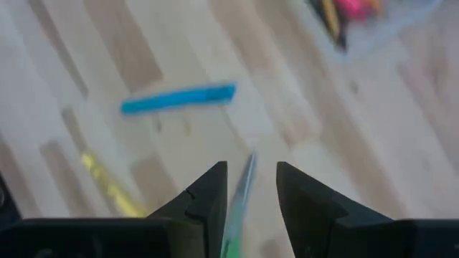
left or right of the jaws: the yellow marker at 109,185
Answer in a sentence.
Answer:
In the photo, the yellow marker at 109,185 is found to the left of the gripper.
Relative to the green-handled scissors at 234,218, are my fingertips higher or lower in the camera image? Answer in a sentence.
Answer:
In the camera image, the fingertips appear higher than the green-handled scissors at 234,218.
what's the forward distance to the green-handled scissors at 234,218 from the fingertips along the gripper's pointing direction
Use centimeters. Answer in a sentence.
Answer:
The axial distance from the jaws to the green-handled scissors at 234,218 is 12.0 cm.
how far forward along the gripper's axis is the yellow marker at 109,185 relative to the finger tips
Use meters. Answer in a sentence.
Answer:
The remaining forward travel before the fingers are even with the yellow marker at 109,185 is 0.135 m.
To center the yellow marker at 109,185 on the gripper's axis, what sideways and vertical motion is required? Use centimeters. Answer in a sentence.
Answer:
The in-plane displacement from the gripper axis to the yellow marker at 109,185 amounts to 15.1 cm left and 10.1 cm down.
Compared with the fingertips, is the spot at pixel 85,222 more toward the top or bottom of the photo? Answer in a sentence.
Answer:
The spot at pixel 85,222 is closer to the bottom edge than the fingertips.
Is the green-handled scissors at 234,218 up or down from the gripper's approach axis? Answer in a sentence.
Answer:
In the gripper's own frame, pointing straight at the green-handled scissors at 234,218 requires the gripper to move down.
